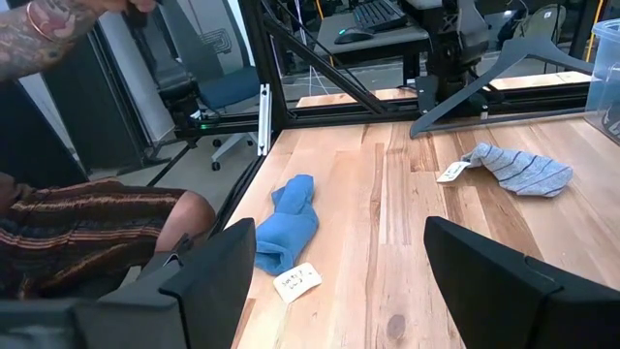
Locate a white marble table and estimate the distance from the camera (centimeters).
This image doesn't seem to have a white marble table in it.
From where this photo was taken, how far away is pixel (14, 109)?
Approx. 156.8 cm
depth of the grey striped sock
Approx. 42.1 cm
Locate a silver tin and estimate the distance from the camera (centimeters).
I don't see a silver tin.
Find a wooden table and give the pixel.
(407, 243)
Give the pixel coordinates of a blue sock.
(288, 225)
